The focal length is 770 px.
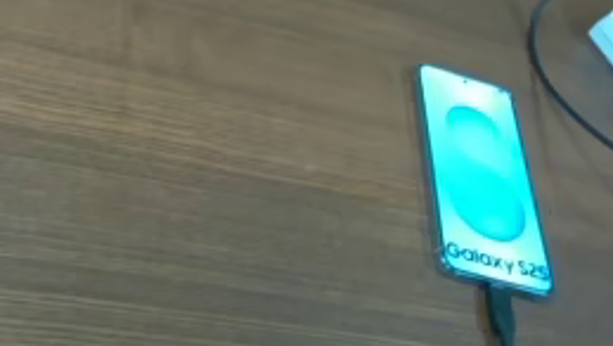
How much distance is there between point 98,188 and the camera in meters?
0.35

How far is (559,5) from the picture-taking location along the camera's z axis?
641 millimetres

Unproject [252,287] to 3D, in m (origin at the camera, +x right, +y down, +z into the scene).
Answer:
(-0.027, 0.054, 0.368)

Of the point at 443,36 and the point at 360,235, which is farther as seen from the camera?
the point at 443,36

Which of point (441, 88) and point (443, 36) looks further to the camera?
point (443, 36)

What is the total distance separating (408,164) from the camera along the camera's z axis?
46.4 centimetres

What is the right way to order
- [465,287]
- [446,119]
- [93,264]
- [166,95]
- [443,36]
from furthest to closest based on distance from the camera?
[443,36] > [446,119] > [465,287] > [166,95] > [93,264]

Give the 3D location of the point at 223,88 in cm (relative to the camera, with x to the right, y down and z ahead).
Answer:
(-4.7, -4.7, 42.6)

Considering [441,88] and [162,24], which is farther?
[441,88]

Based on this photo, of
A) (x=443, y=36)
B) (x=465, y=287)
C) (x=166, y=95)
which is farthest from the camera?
(x=443, y=36)

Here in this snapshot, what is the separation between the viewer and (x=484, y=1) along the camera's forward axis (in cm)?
59.6

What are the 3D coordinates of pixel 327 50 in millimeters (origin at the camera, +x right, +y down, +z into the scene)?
(11, -75, 484)

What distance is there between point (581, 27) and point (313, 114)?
0.947ft

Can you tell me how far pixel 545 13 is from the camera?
625mm

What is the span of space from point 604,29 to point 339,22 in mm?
235

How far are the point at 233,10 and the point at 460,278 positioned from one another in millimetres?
200

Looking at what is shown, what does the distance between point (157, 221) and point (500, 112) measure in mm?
253

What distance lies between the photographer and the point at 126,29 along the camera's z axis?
16.32 inches

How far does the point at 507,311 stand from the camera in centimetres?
43.3

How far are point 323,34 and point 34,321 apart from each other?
26.6 cm

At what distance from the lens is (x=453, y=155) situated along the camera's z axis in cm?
47.5

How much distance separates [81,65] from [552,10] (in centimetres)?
39.5

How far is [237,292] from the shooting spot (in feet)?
1.19
